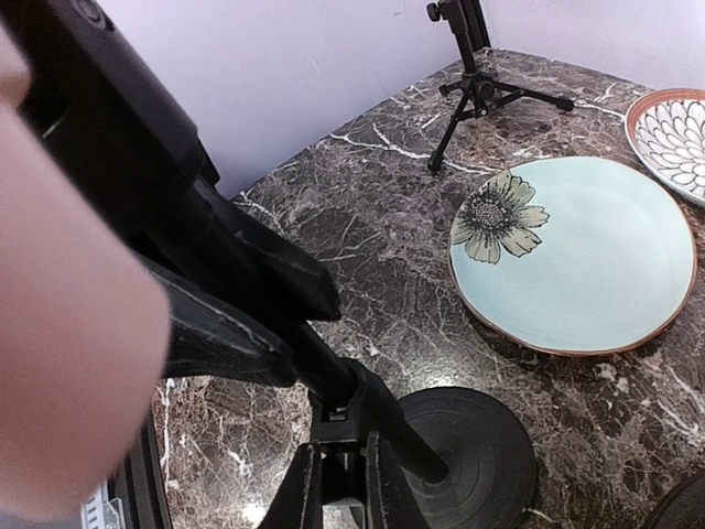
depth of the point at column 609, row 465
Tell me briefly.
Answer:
The point at column 609, row 465 appears at a camera distance of 15.8 centimeters.
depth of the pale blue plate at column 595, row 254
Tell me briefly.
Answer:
The pale blue plate at column 595, row 254 appears at a camera distance of 24.0 centimeters.
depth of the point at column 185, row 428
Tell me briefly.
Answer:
The point at column 185, row 428 appears at a camera distance of 29.8 centimeters.
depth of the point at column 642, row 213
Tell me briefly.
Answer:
The point at column 642, row 213 appears at a camera distance of 23.4 centimeters.
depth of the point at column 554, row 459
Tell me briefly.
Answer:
The point at column 554, row 459 appears at a camera distance of 17.7 centimeters.
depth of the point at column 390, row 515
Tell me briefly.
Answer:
The point at column 390, row 515 appears at a camera distance of 6.0 centimeters.
